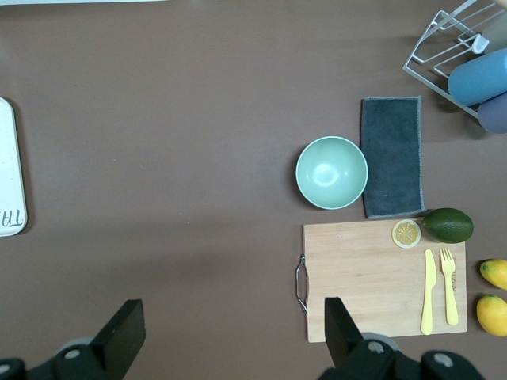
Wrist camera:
### From this photo, how wide is the lemon slice? Tell me briefly.
Looks like 58 millimeters.

### The yellow knife — depth? Answer in a sentence.
It's roughly 612 millimeters from the lens.

### Tell me the distance from the viewpoint to the yellow fork. Tell me briefly.
Estimated at 613 millimeters.

### How far away from the viewer does the lemon slice sit? Answer in a sentence.
It's roughly 606 millimeters from the lens.

